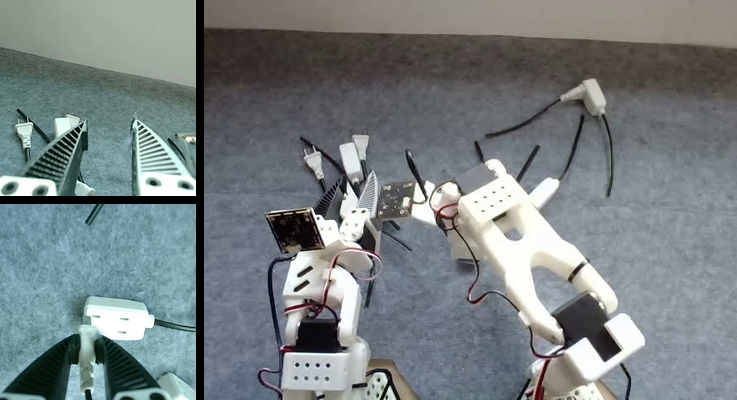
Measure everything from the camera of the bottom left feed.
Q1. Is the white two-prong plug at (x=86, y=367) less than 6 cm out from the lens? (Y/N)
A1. N.

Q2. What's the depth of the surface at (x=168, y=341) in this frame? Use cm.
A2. 17 cm.

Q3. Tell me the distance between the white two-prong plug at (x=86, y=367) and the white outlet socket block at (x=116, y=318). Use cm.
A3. 4 cm.

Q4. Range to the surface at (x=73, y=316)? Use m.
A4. 0.16 m.

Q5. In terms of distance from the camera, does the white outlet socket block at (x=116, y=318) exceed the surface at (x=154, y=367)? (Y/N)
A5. N.

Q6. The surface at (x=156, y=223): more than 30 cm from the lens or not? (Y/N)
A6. N.

